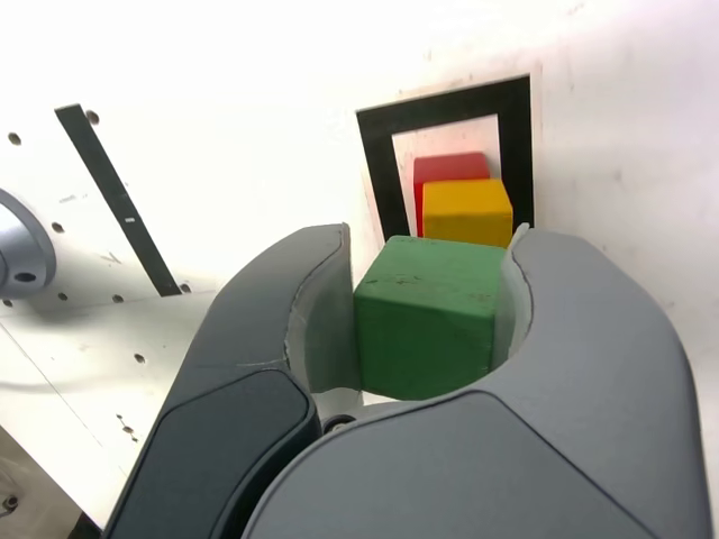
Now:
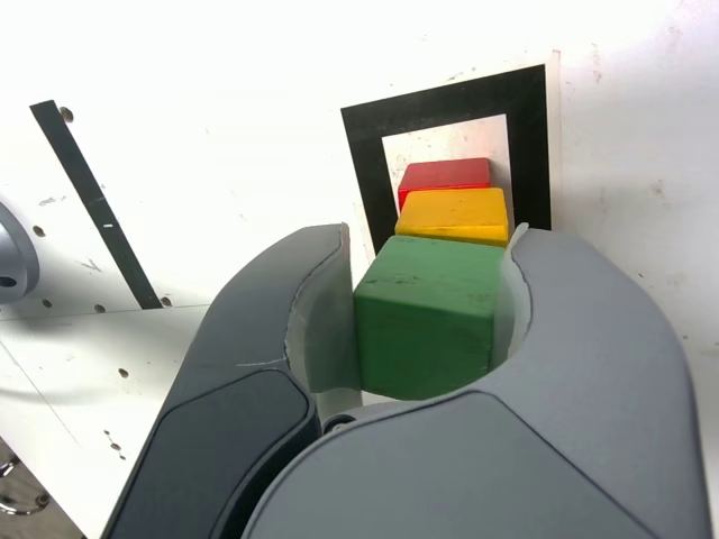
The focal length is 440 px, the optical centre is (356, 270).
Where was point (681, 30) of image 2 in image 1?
[634, 50]
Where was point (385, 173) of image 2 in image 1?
[395, 167]
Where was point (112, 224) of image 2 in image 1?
[134, 218]
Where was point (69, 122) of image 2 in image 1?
[94, 125]
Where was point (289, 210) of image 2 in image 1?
[306, 200]
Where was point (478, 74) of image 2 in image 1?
[474, 82]
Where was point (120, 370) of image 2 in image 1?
[136, 355]
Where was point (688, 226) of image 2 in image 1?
[641, 204]
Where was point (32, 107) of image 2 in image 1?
[56, 111]
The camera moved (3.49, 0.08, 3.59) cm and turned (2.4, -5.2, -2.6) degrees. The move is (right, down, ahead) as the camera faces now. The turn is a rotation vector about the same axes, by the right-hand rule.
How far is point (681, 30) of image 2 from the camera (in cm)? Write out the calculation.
In image 1: (634, 50)
Lens distortion: small
Without the rotation = (634, 50) rotated by (-2.4, 5.2, 2.6) degrees = (697, 73)
Shift in y = 73 - 30 = 43 px
Pixels from centre = 73 - 270 = -197 px
Depth = (focal length * move down - pixels from centre * move ahead) / shift = (440 * 0.08 - (-197) * 3.59) / 43 = (35.2 - (-707.23)) / 43 = 742.43 / 43 = 17.3 cm
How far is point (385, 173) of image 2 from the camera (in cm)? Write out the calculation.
In image 1: (395, 167)
Lens distortion: small
Without the rotation = (395, 167) rotated by (-2.4, 5.2, 2.6) degrees = (439, 188)
Shift in x = 439 - 385 = 54 px
Pixels from centre = 439 - 356 = 83 px
Depth = (focal length * move right - pixels from centre * move ahead) / shift = (440 * 3.49 - 83 * 3.59) / 54 = (1535.6 - 297.97) / 54 = 1237.63 / 54 = 22.9 cm
